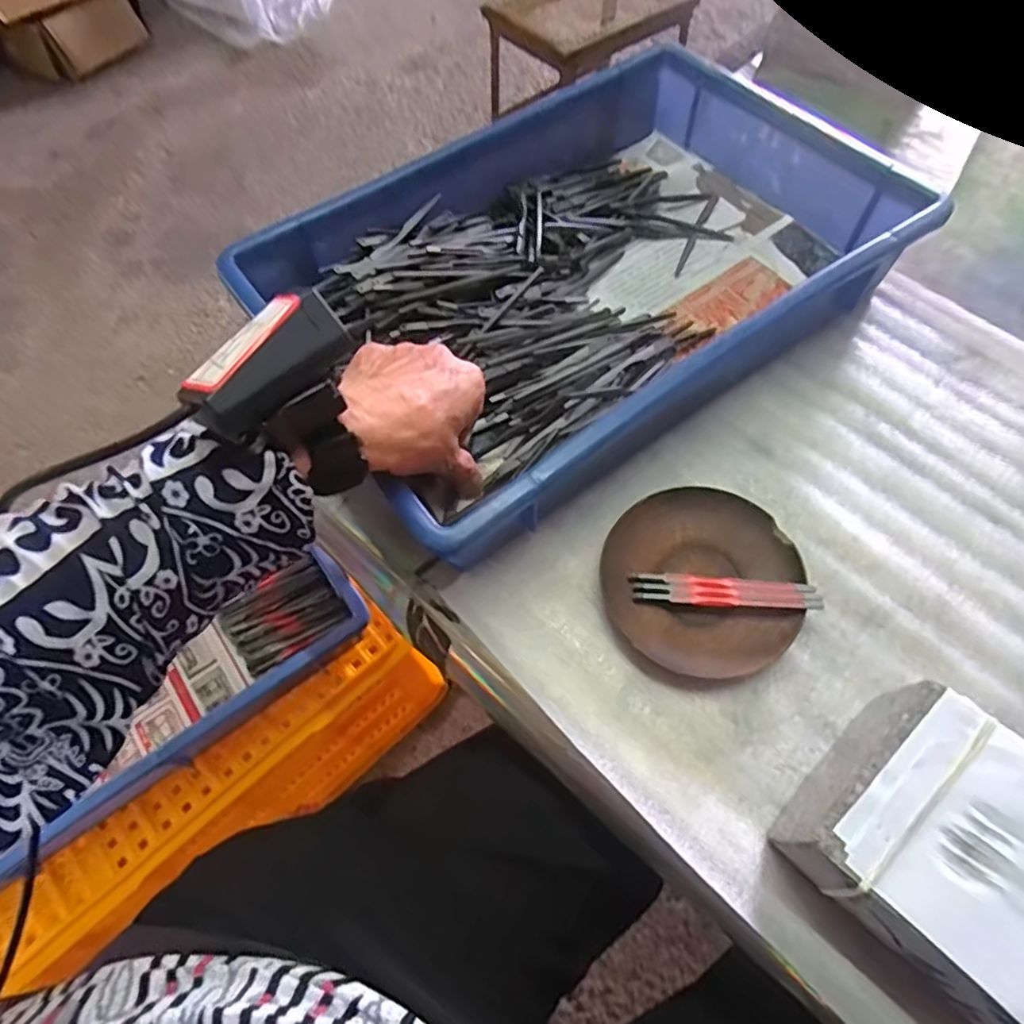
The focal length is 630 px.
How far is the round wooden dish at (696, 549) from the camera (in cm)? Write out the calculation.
Endpoints: (599, 580), (807, 580)
Actual size ≈ 12.2 cm
Size in the image = 807 − 599 = 208 px
Depth = focal length × actual size ÷ size in the image = 630 × 12.2 ÷ 208 = 37.0 cm
